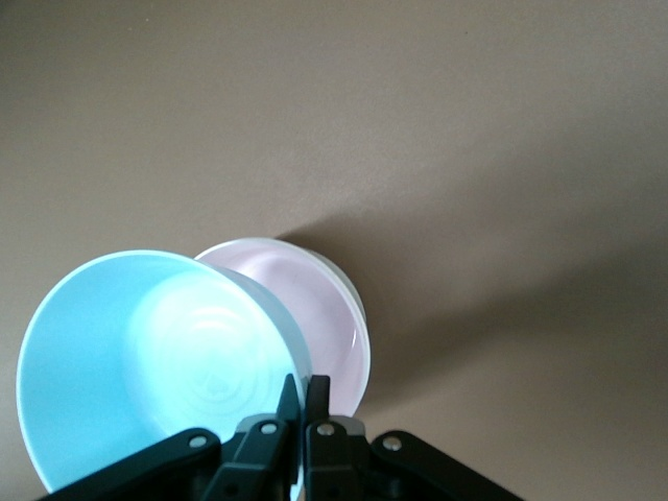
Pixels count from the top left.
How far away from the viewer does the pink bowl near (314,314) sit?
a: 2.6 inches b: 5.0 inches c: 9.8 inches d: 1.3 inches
c

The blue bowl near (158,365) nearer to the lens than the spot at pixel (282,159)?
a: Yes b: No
a

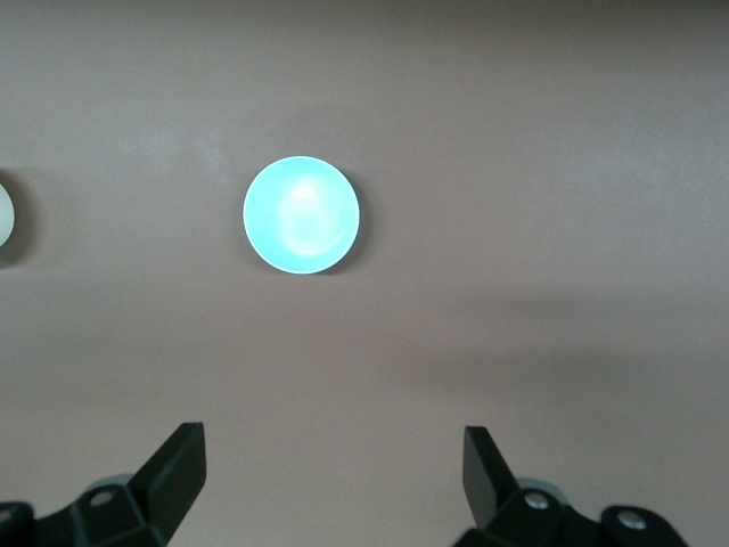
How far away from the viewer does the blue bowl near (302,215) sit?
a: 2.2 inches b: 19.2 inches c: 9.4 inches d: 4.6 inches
b

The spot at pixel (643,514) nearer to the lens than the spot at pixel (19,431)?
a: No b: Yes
b

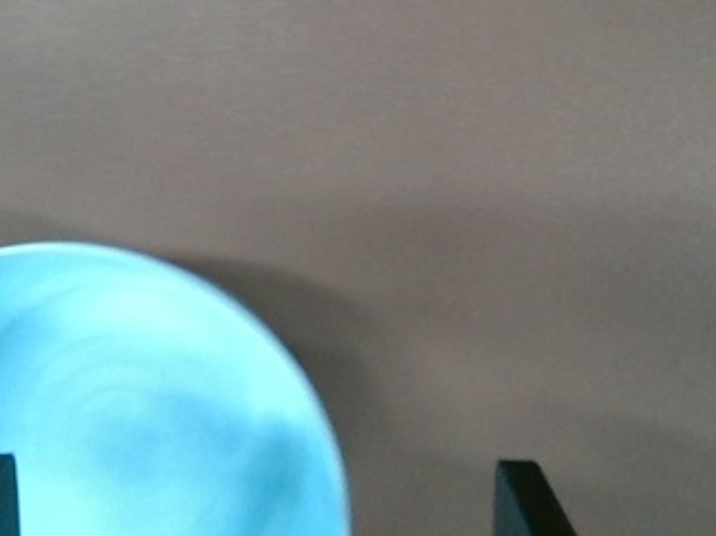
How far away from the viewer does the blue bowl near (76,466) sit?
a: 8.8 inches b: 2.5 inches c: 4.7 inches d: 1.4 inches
a

